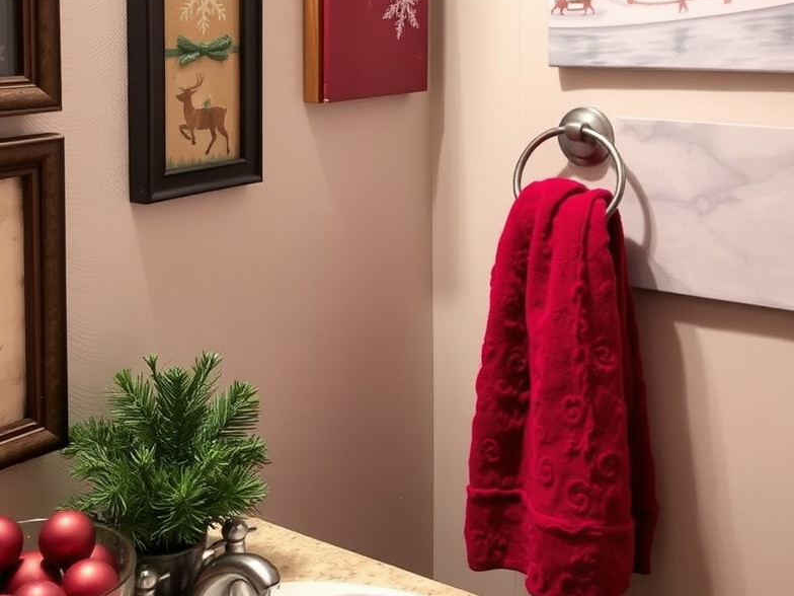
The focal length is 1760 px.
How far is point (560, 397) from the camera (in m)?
1.751
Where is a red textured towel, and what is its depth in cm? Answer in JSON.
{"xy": [560, 406], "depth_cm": 175.2}
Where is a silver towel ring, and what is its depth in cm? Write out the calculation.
Pixel: (580, 147)
Edge pixels: (525, 147), (619, 153)
Size in pixels = √((619 - 525)² + (153 - 147)²) = 94 px
True size ≈ 10.1 cm
Depth = focal length × true size / size in pixels = 1760 × 10.1 / 94 = 189.1 cm
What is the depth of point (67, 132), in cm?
152.9
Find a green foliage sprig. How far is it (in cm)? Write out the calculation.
Pixel: (170, 455)
Edge pixels: (83, 511), (256, 394)
Size in pixels = √((256 - 83)² + (511 - 394)²) = 209 px
True size ≈ 17.7 cm
Depth = focal length × true size / size in pixels = 1760 × 17.7 / 209 = 149.1 cm
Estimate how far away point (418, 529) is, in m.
2.044
